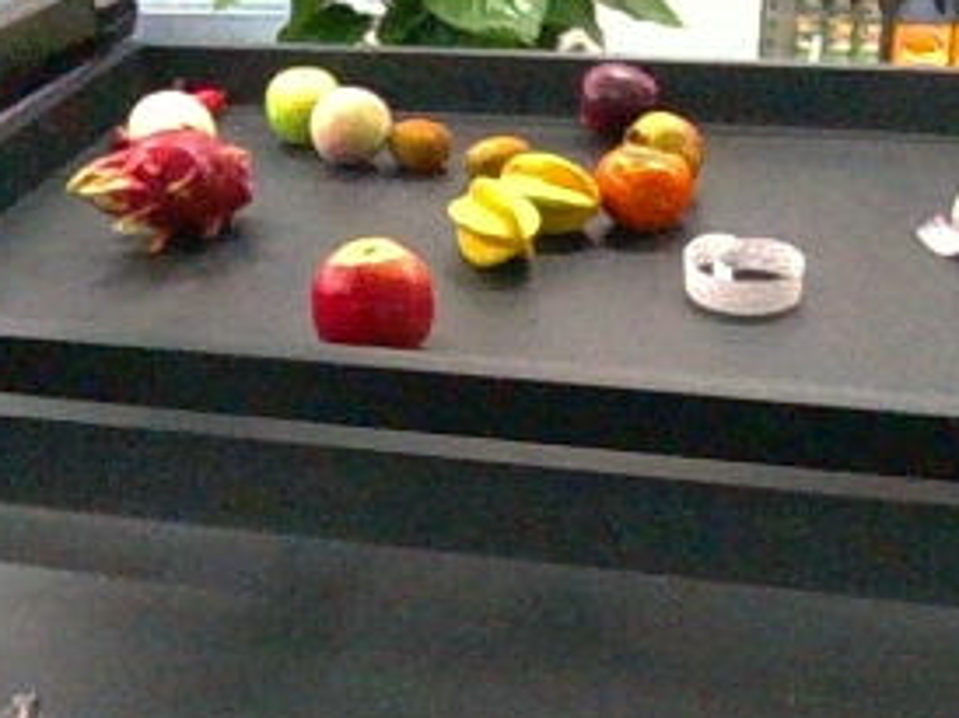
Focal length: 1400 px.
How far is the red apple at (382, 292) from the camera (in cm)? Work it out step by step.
Actual span ≈ 9.1 cm
Opposite edges: (313, 292), (432, 292)
Apparent span = 432 - 313 = 119 px
Depth = focal length · actual span / apparent span = 1400 · 9.1 / 119 = 107.1 cm
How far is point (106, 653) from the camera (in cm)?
77.9
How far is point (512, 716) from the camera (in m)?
0.728
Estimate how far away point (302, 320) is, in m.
1.156
